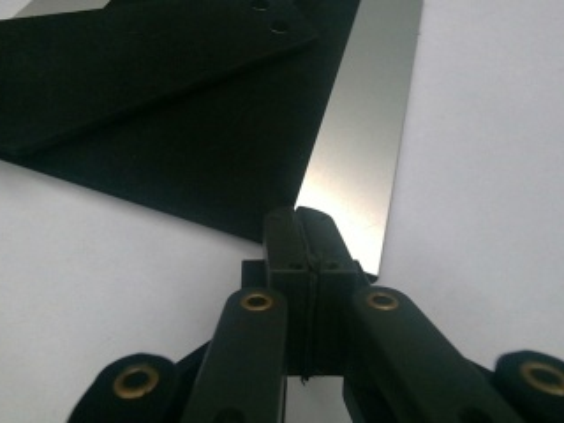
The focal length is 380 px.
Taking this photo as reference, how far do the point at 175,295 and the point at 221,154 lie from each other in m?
0.048

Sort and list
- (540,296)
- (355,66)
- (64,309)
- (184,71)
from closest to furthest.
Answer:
(64,309), (540,296), (184,71), (355,66)

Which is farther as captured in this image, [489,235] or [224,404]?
[489,235]

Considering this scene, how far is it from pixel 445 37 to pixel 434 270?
121 mm

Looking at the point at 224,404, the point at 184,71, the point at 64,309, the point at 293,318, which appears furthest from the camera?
the point at 184,71

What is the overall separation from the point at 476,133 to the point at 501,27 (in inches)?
3.07

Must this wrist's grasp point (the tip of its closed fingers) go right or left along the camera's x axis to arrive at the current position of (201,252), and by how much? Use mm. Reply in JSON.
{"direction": "left", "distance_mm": 26}

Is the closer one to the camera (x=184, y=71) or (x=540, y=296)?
(x=540, y=296)

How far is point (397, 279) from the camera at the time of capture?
0.385ft

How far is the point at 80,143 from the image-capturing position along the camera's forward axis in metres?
0.123

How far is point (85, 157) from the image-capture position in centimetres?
12.1

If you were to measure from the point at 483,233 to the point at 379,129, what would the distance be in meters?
0.052

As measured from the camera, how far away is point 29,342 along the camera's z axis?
0.093 m

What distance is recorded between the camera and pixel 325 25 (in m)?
0.173

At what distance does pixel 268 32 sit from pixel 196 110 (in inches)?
2.03

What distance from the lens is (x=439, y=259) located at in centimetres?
12.3

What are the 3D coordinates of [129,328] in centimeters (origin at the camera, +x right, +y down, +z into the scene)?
(-4.0, 3.1, 9.8)

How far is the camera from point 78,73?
134 mm

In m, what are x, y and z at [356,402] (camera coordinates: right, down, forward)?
(0.014, 0.035, 0.071)

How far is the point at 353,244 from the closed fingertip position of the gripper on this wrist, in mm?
21

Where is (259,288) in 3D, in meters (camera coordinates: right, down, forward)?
(-0.004, 0.015, 0.074)

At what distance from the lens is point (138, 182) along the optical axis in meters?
0.119

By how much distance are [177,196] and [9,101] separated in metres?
0.068

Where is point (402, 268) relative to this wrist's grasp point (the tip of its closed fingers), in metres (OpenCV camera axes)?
(0.034, 0.009, 0.007)

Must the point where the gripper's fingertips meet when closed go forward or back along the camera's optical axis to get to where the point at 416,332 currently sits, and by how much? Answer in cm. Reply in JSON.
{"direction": "back", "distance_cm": 5.0}

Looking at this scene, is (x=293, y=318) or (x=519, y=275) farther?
(x=519, y=275)

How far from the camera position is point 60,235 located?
108 millimetres
